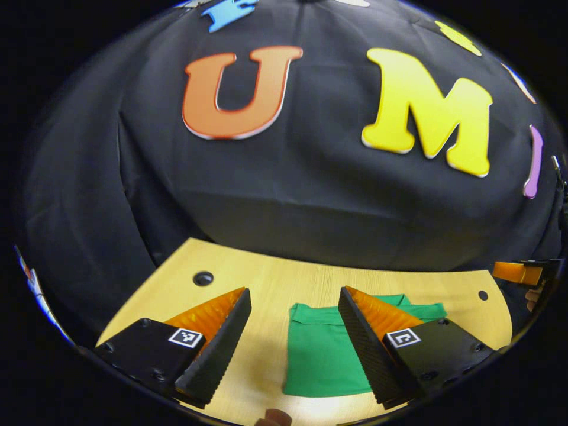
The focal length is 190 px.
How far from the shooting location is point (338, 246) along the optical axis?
1.325 ft

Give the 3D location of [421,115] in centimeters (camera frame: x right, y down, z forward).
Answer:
(25.8, -22.0, 24.5)

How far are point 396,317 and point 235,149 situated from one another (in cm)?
39.8

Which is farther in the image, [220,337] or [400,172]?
[400,172]

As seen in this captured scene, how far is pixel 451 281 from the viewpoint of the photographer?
0.375m

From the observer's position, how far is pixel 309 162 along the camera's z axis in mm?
344

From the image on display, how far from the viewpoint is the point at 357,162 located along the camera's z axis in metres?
0.321

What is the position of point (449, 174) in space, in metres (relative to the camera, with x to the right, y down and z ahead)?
(0.338, -0.094, 0.270)

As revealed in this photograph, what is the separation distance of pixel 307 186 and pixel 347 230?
0.133 meters

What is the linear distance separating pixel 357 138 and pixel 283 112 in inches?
5.95

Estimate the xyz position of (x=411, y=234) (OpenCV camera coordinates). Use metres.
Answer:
(0.277, 0.051, 0.343)

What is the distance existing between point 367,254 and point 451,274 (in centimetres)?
36.6

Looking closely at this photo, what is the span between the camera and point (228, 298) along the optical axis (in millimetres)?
119

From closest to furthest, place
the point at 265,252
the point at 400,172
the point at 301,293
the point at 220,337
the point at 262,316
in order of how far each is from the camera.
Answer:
the point at 220,337, the point at 400,172, the point at 262,316, the point at 301,293, the point at 265,252

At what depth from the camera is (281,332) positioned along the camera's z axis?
315 millimetres

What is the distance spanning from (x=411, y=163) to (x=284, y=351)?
18.94 inches

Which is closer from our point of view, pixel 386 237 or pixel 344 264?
pixel 386 237

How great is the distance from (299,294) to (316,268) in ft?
0.332

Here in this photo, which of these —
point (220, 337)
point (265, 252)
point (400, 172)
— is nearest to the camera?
point (220, 337)

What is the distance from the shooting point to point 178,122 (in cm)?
36.6

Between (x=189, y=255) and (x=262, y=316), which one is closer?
(x=262, y=316)

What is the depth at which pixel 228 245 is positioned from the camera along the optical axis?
1.633 ft

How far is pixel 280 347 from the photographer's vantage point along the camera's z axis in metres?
0.279
